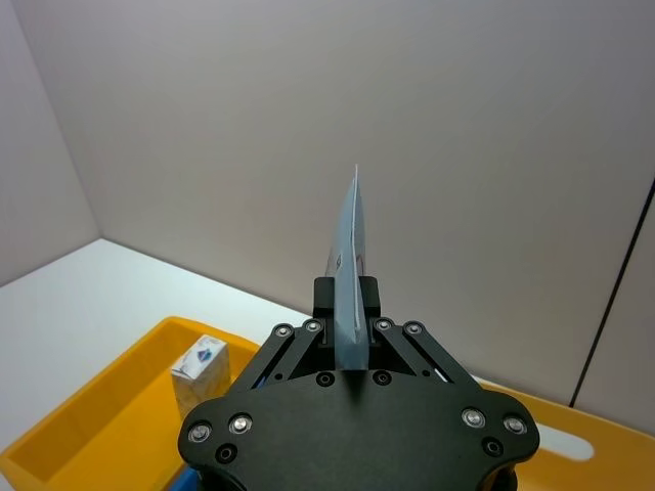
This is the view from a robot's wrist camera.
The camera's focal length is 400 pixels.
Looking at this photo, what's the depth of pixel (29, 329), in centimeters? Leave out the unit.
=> 65.2
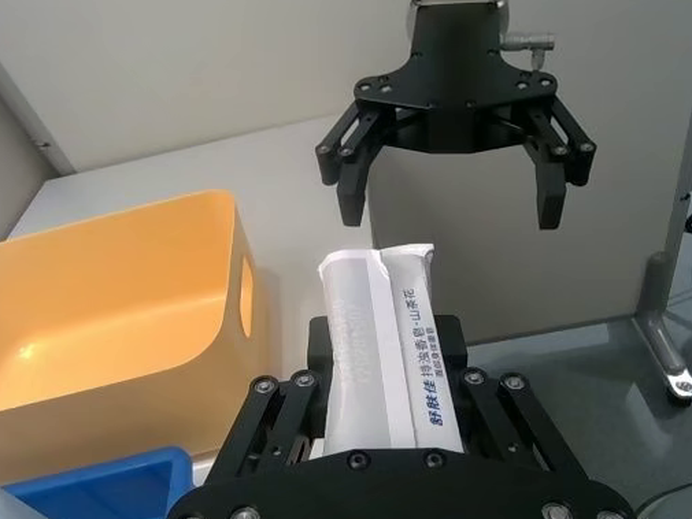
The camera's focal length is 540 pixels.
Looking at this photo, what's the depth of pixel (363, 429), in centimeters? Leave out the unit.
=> 13.2
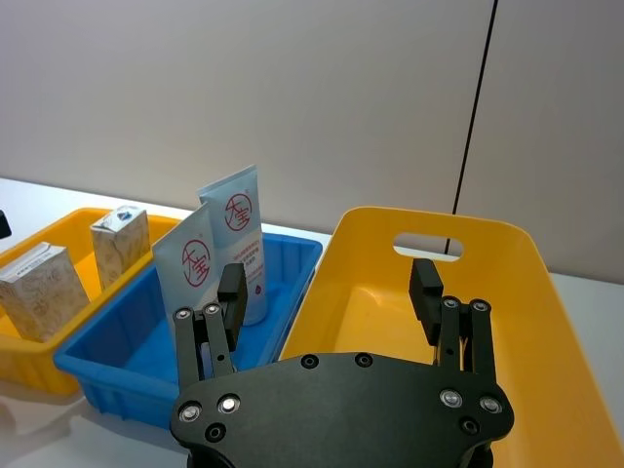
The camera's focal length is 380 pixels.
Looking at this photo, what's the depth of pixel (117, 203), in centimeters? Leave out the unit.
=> 70.1
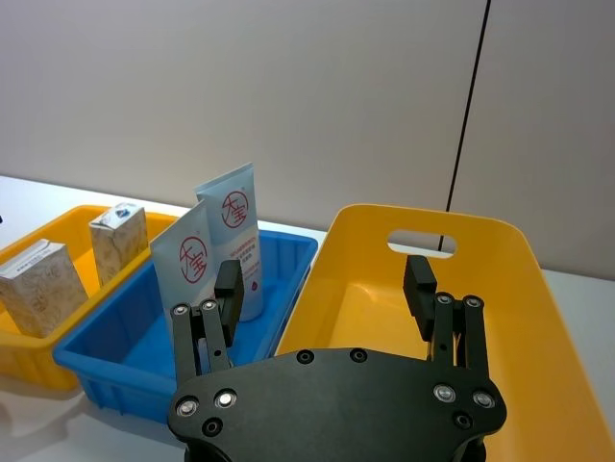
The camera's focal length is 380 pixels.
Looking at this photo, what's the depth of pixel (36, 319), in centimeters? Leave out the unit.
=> 36.0
